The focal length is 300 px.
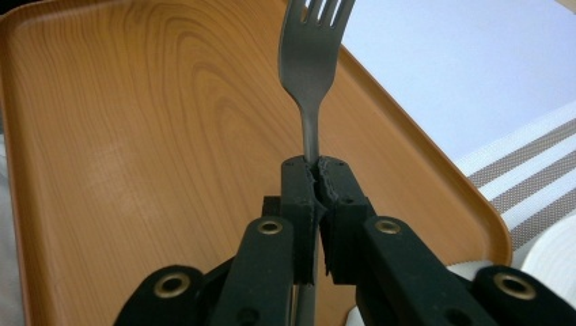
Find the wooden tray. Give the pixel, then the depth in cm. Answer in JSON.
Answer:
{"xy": [143, 136], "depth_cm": 21.7}

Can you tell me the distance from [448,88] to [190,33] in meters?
0.249

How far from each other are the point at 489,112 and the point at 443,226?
0.443ft

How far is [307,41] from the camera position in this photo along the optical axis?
3.82 inches

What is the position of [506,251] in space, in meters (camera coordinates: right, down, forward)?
(0.135, 0.055, 0.181)

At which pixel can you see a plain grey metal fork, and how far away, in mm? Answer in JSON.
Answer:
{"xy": [313, 75], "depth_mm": 102}

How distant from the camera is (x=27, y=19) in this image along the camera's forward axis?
27.1 centimetres

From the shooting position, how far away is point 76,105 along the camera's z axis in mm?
227

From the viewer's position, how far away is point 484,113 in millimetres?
262

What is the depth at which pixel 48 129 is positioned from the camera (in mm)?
215

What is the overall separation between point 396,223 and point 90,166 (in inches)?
8.21

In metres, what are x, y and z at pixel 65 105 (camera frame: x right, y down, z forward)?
(-0.171, -0.044, 0.226)

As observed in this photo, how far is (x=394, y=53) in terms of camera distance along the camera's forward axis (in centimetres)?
29.6

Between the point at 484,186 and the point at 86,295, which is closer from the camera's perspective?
the point at 86,295

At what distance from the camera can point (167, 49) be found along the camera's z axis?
265 mm

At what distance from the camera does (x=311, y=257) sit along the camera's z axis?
7.7 cm

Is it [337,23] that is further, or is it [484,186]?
[484,186]

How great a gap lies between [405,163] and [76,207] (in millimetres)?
227

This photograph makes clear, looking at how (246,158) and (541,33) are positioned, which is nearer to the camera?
(246,158)
